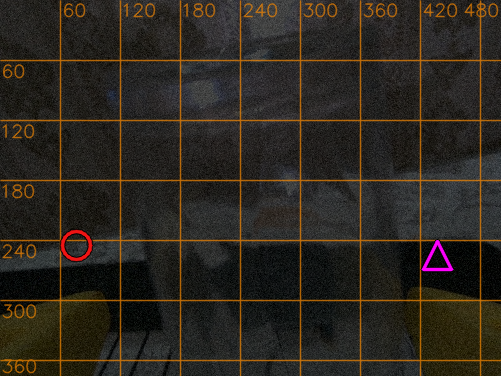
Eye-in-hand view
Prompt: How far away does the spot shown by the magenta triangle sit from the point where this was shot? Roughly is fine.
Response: The spot shown by the magenta triangle sits about 14 centimetres away.

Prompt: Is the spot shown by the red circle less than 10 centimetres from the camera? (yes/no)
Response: No.

